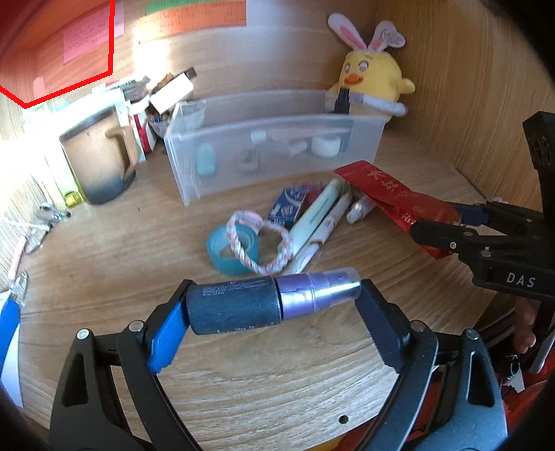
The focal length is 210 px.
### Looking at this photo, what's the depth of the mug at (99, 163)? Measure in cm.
17.9

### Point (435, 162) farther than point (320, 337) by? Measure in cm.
18.2

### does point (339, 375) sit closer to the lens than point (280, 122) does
Yes.

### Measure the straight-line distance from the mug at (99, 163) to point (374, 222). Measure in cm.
31.5

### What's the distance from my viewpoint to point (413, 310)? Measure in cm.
12.8

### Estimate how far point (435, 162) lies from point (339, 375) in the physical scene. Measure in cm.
38.4

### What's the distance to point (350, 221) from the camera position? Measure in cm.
18.8

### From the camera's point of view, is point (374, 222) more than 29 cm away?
No.

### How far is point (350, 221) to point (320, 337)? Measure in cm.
10.8

